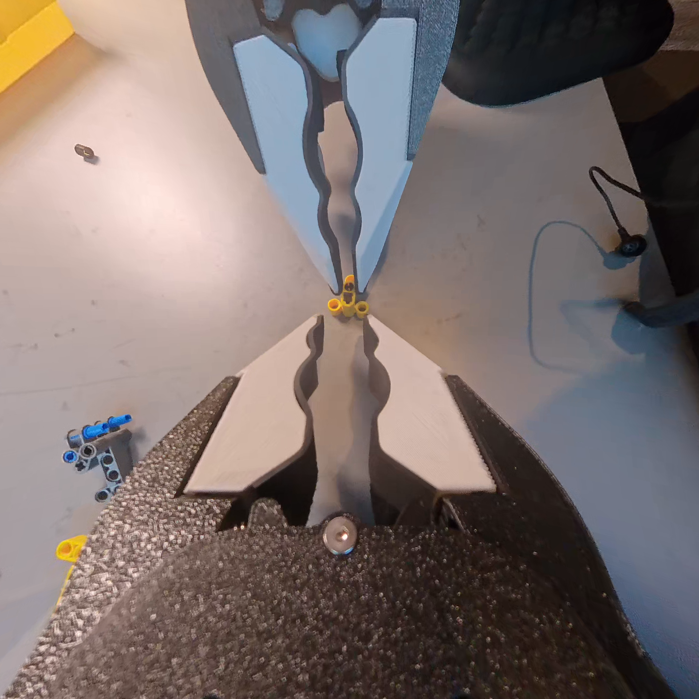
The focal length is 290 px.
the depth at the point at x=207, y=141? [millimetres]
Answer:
roughly 215 mm
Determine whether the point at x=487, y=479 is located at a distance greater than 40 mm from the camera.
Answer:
yes
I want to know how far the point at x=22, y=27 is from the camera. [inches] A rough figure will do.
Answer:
roughly 9 in
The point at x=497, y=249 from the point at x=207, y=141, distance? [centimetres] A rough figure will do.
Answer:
roughly 22 cm
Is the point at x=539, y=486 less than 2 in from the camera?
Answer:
no
